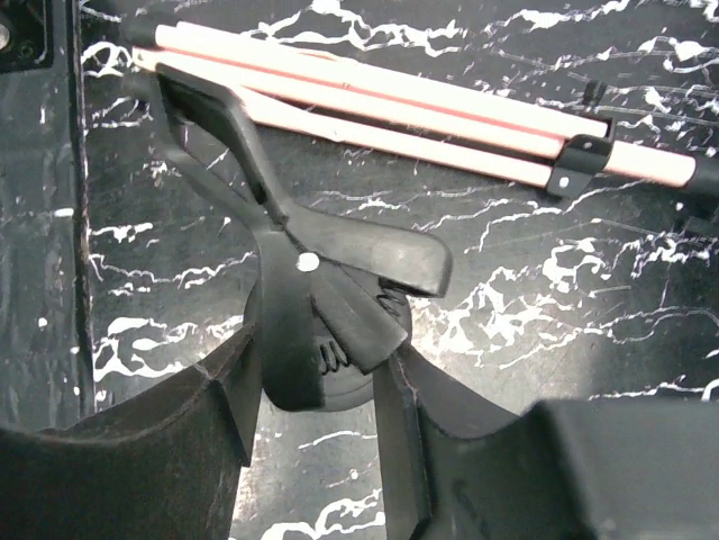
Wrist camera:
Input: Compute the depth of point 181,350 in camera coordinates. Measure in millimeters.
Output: 317 mm.
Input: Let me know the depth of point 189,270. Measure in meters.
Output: 0.326 m.
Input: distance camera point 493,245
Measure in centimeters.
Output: 33.7 cm.
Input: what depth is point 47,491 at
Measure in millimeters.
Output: 44 mm.
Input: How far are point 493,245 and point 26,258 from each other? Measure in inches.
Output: 12.6 in.
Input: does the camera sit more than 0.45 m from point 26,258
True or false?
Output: False.
